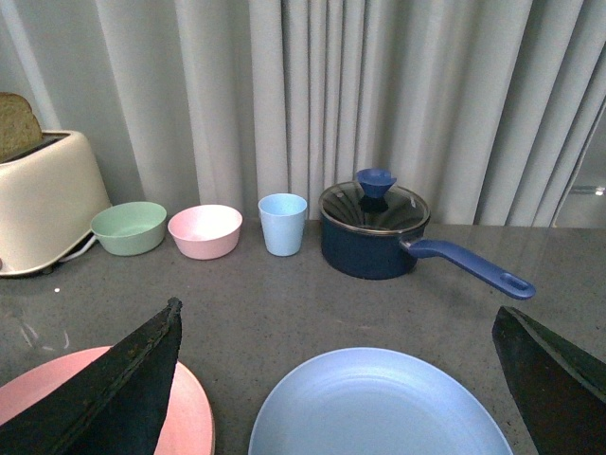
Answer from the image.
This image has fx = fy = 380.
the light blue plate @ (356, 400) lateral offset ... right by 45 millimetres
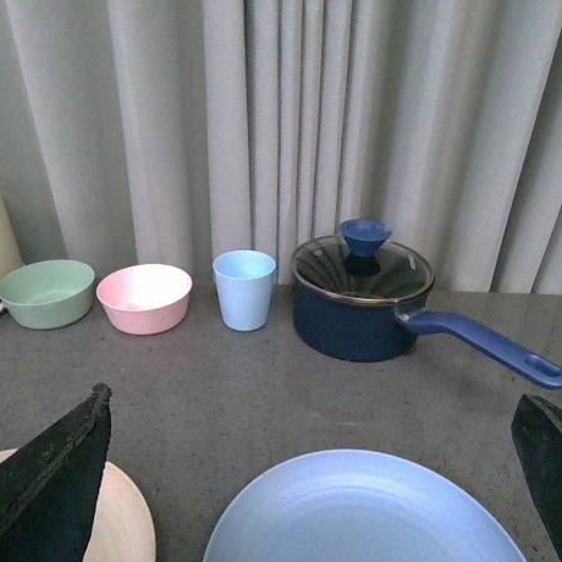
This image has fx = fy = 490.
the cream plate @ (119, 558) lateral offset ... left by 110 millimetres
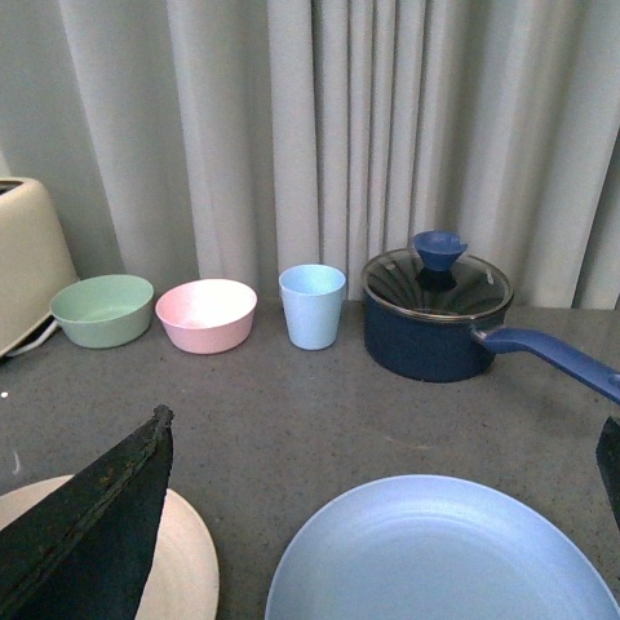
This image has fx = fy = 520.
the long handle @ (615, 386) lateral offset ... right by 212 millimetres
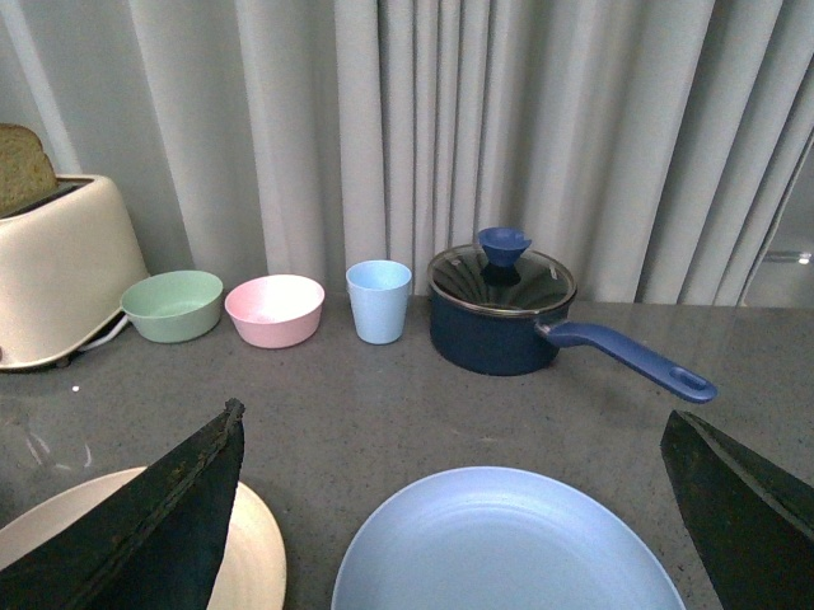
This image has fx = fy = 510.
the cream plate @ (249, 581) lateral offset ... left by 112 millimetres
